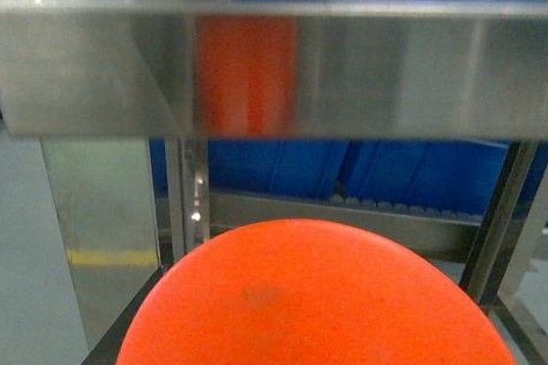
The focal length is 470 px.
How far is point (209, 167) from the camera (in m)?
0.902
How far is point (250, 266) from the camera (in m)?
0.075
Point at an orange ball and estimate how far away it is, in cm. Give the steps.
Location: (296, 333)
Edges: (127, 334), (497, 334)
Size in the image = 497 − 127 = 370 px
Actual size ≈ 5.6 cm
Depth = focal length × actual size ÷ size in the image = 470 × 5.6 ÷ 370 = 7.1 cm
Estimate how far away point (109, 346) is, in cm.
8.1
